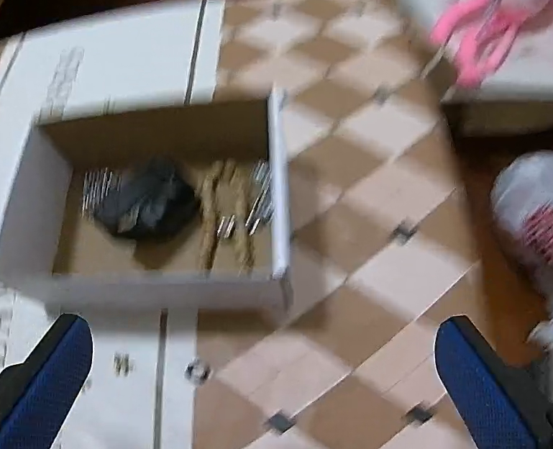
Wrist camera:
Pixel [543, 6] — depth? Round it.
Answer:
Depth: 25 in.
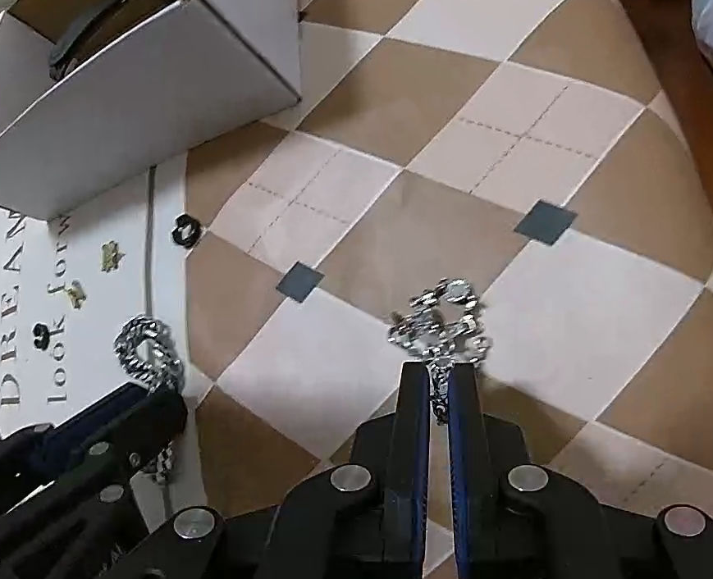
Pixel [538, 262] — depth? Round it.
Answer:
Depth: 6 in.
